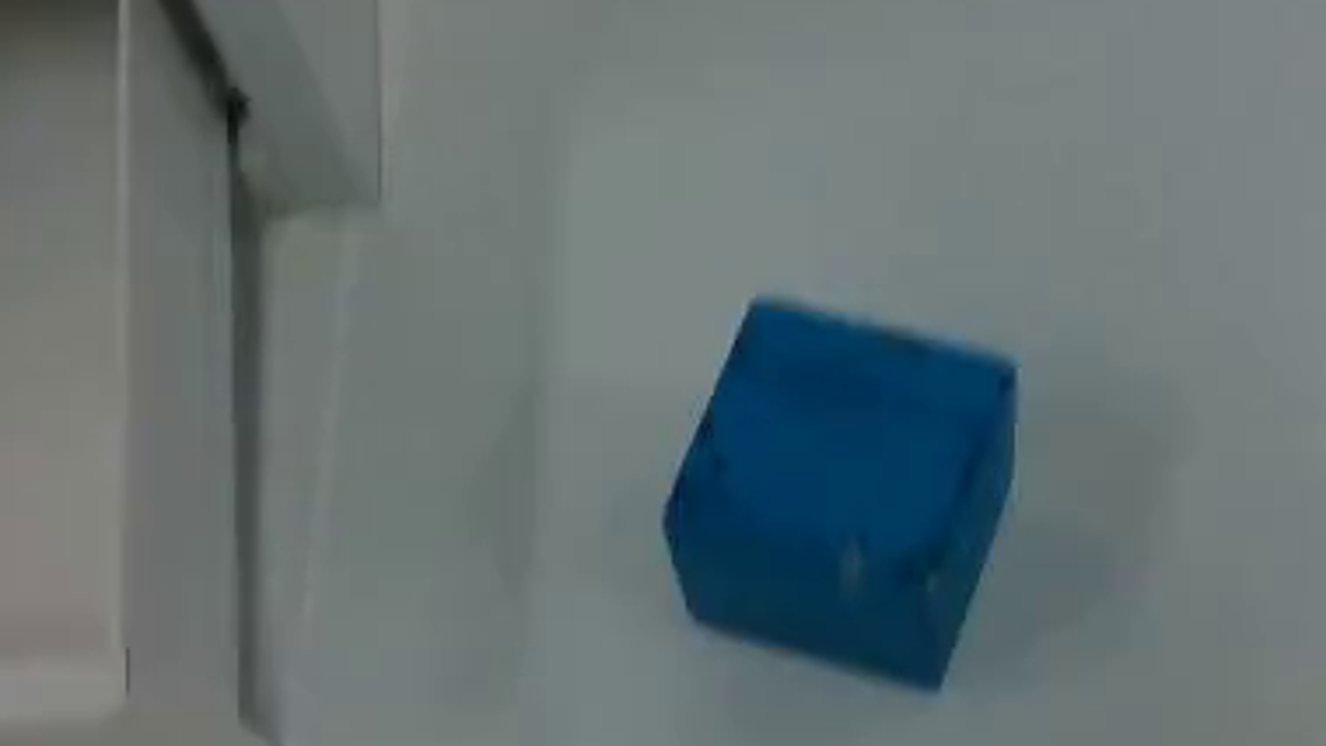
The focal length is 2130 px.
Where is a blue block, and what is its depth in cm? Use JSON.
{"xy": [844, 488], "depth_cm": 36.3}
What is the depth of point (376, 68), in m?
0.47
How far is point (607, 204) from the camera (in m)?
0.46
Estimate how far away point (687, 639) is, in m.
0.41
